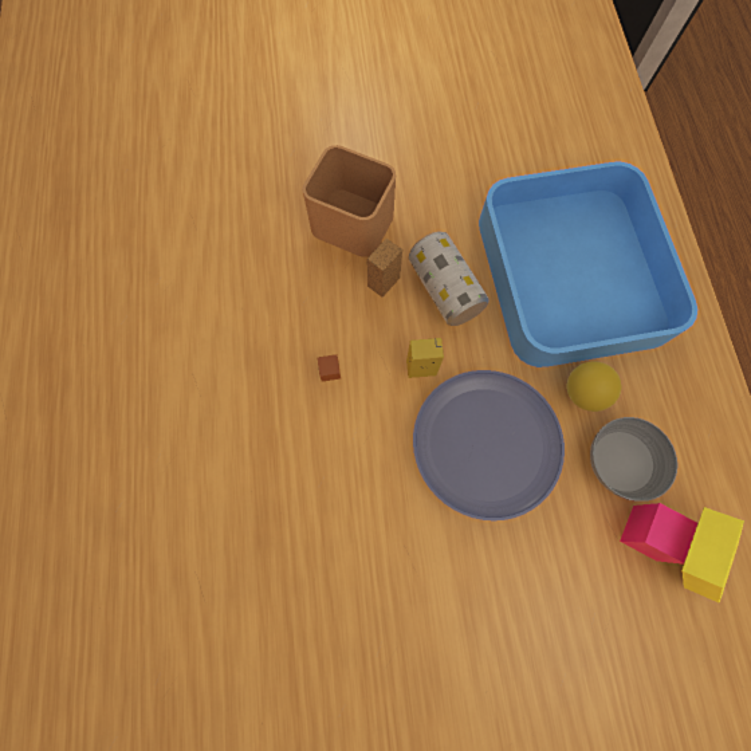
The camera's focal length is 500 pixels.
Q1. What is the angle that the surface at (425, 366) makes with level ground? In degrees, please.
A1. 90°

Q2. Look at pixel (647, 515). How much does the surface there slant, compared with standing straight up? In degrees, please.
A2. 0°

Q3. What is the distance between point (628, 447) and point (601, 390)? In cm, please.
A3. 10.1 cm

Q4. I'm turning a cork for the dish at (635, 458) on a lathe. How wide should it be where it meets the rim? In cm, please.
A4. 10.3 cm

